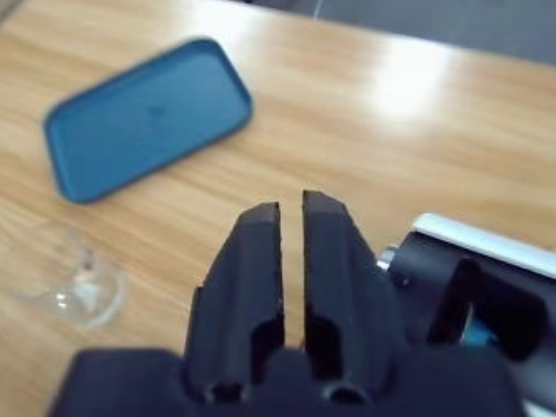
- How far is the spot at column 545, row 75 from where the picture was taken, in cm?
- About 50.5 cm
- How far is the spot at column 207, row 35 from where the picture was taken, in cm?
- About 64.8 cm
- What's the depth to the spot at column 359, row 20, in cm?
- About 175.2 cm
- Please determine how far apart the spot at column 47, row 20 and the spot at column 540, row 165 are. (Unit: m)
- About 0.688 m
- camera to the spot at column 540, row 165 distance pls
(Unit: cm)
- About 45.2 cm
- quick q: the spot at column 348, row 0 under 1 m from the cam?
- No
